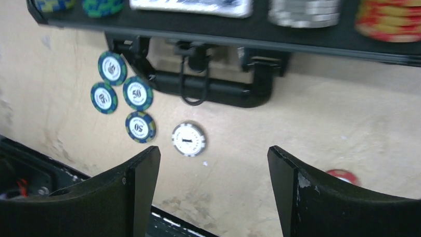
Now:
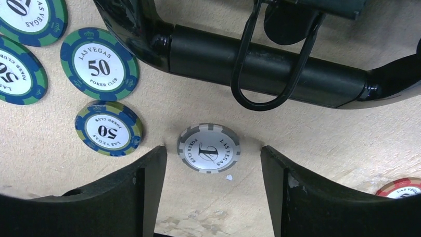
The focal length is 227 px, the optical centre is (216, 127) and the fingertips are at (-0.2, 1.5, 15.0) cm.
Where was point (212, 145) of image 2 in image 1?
[188, 136]
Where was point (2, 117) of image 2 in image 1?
[99, 121]
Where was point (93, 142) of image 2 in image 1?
[132, 134]
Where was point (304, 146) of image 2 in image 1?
[245, 139]
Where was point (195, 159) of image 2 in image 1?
[181, 146]
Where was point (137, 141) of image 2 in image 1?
[152, 133]
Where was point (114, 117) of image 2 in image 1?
[141, 119]
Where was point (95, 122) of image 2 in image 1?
[133, 121]
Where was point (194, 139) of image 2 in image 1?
[178, 132]
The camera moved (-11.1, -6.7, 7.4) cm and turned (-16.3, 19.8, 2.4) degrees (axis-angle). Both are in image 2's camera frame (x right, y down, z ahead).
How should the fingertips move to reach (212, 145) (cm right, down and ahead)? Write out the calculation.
In image 1: (188, 136)
Lens distortion: small
Without the rotation = (188, 136) rotated by (16.3, -19.8, -2.4) degrees = (97, 70)
Parallax in x = 97 - 212 = -115 px
Pixels from centre = 97 - 216 = -119 px
Depth = (focal length * move right - pixels from centre * move ahead) / parallax = (227 * (-11.1) - (-119) * 7.4) / (-115) = (-2519.7 - (-880.6)) / (-115) = -1639.1 / (-115) = 14.3 cm
Right of the camera = (x - centre x) * depth / focal length = (212 - 216) * 14.3 / 227 = -0.3 cm
Down from the camera = (y - centre y) * depth / focal length = (145 - 127) * 14.3 / 227 = 1.1 cm
From the fingertips = (right, down, depth) - fingertips = (-0.3, 1.1, 14.3) - (-0.2, 1.5, 15.0) = (-0.1, -0.4, -0.7) cm
Would closing now pinch that exact spot? yes
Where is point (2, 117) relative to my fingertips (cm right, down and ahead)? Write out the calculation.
In image 1: (99, 121)
Lens distortion: small
Without the rotation = (99, 121) rotated by (16.3, -19.8, -2.4) degrees = (-42, 50)
Parallax in y = 50 - 117 = -67 px
Pixels from centre = 50 - 127 = -77 px
Depth = (focal length * move down - pixels from centre * move ahead) / parallax = (227 * (-6.7) - (-77) * 7.4) / (-67) = (-1520.9 - (-569.8)) / (-67) = -951.1 / (-67) = 14.2 cm
Right of the camera = (x - centre x) * depth / focal length = (2 - 216) * 14.2 / 227 = -13.4 cm
Down from the camera = (y - centre y) * depth / focal length = (117 - 127) * 14.2 / 227 = -0.6 cm
From the fingertips = (right, down, depth) - fingertips = (-13.4, -0.6, 14.2) - (-0.2, 1.5, 15.0) = (-13.2, -2.1, -0.8) cm
Would closing now pinch that exact spot? no
